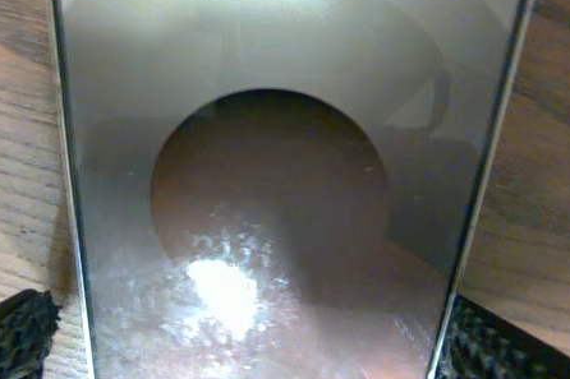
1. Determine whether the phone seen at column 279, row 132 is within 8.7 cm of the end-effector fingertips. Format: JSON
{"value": true}
